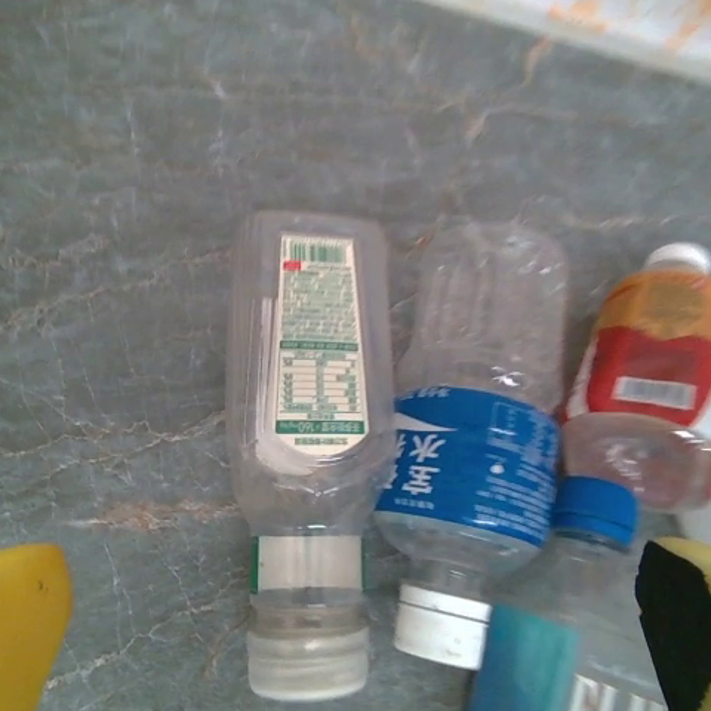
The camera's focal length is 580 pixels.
If the camera pans steadily, which direction, right or left, keeps the Pocari Sweat bottle at (464, 507) in view the longest? right
If a tool sits on the right side of the red-labelled bottle at (649, 414) in the camera's view and pushes it sideways, will the red-labelled bottle at (649, 414) move away from the gripper? no
If a person described the red-labelled bottle at (649, 414) as being to the left of the Pocari Sweat bottle at (464, 507) here, did they get it right? no
